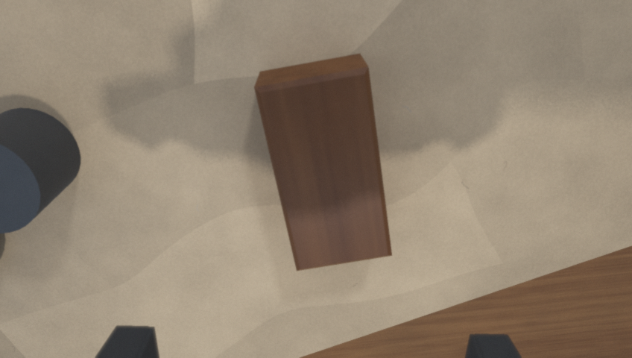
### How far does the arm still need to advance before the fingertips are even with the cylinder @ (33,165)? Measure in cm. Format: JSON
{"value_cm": 5.7}

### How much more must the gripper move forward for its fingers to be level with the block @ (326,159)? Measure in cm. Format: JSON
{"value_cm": 6.2}

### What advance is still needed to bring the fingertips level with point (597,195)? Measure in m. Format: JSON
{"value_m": 0.090}

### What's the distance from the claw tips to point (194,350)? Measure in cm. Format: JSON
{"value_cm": 12.9}

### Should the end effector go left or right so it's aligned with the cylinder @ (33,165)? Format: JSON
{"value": "left"}

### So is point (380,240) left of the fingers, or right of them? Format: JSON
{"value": "right"}

